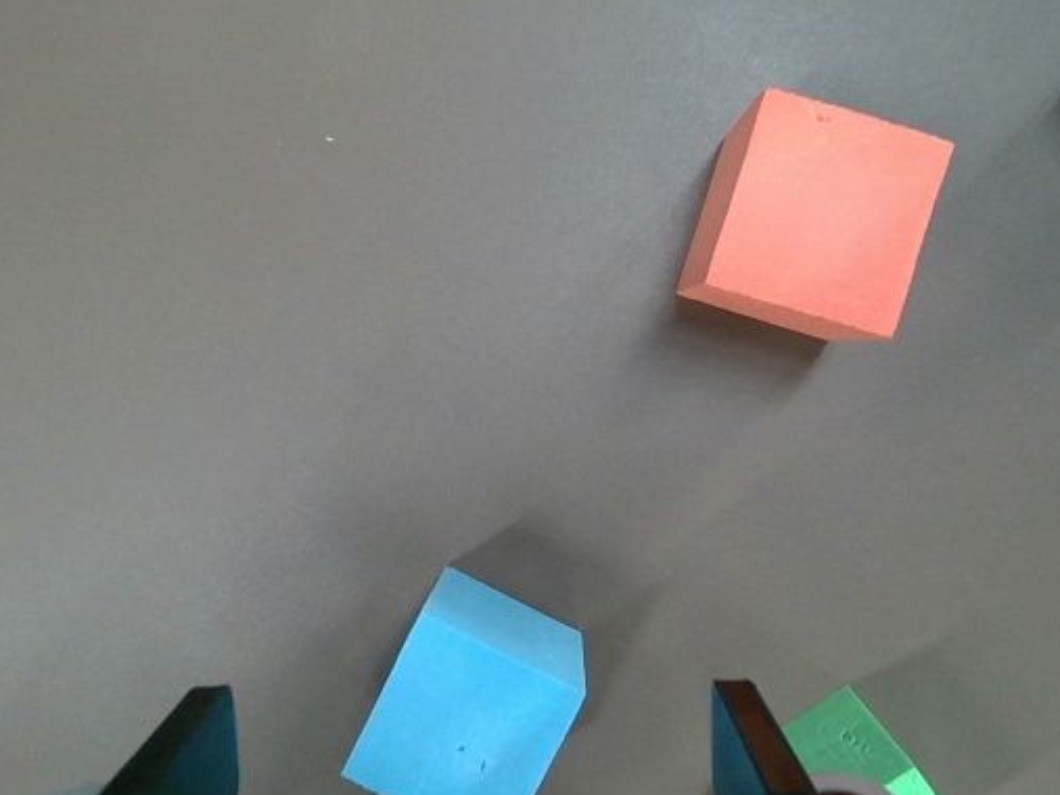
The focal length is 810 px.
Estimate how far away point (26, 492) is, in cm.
31.9
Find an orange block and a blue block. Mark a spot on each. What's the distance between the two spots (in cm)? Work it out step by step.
Orange block: pixel (822, 191), depth ≈ 24.1 cm
Blue block: pixel (477, 703), depth ≈ 25.6 cm
Gap in the image plane ≈ 19.0 cm
Depth gap = 25.6 - 24.1 = 1.5 cm
Distance = √(gap in the image plane² + depth gap²) = √(19.0² + 1.5²) = 19.1 cm
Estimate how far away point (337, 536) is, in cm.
31.5
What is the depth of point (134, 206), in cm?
31.0
